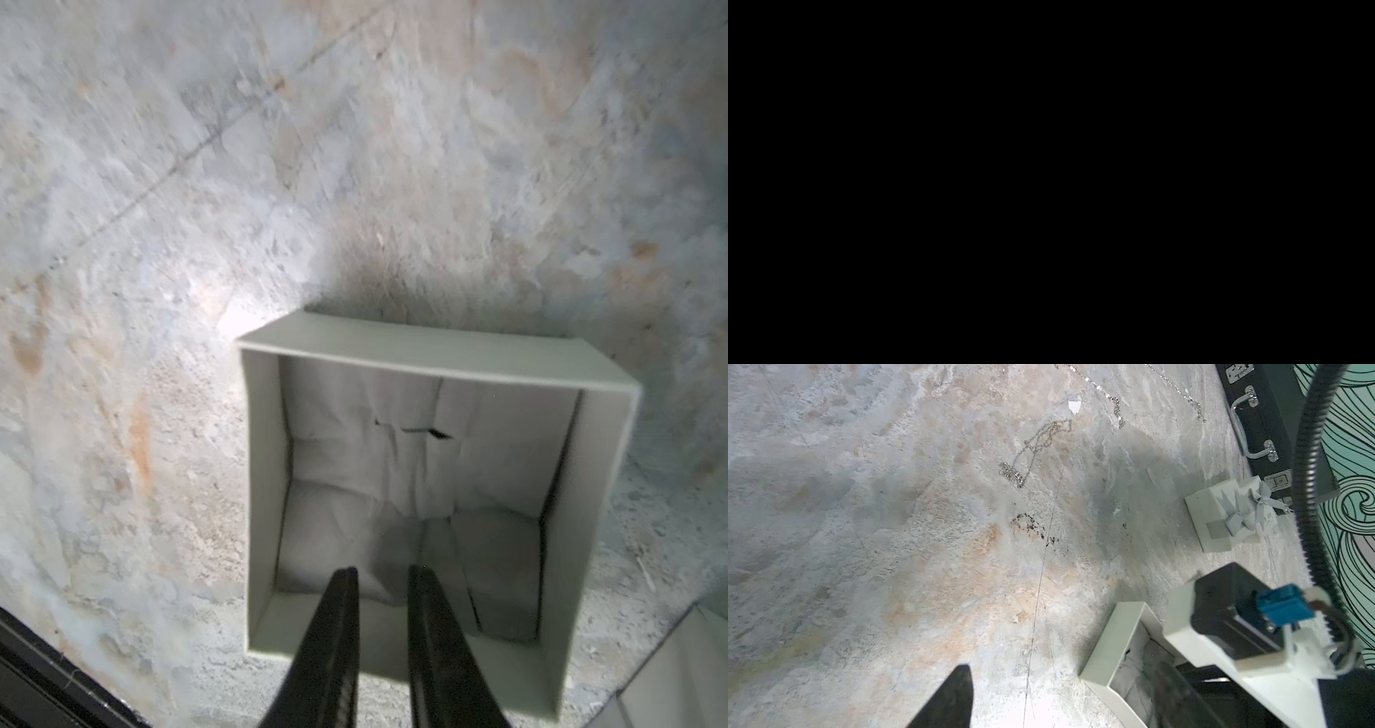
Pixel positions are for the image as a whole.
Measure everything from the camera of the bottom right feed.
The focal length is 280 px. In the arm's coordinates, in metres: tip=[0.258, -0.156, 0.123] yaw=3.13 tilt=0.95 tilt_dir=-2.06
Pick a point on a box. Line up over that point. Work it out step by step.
Box: pixel (1113, 662)
Going straight down, the gripper lands at: (969, 645)
Gap right in the picture: about 0.107 m
Gap up in the picture: about -0.015 m
Picture right, in the arm's axes = (cos(yaw), sin(yaw)) = (cos(3.13), sin(3.13)) = (-1.000, 0.012)
Picture up, in the arm's axes = (-sin(yaw), cos(yaw)) = (-0.012, -1.000)
Move = gap right * picture right + gap up * picture up = 0.107 * (-1.000, 0.012) + (-0.015) * (-0.012, -1.000) = (-0.107, 0.016) m
Target = tip + move = (0.258, -0.156) + (-0.107, 0.016) = (0.151, -0.140) m
Distance to move = sqrt((-0.107)^2 + 0.016^2) = 0.108 m
Lined up before the move (within 0.02 m)? 0.108 >= 0.02, so no
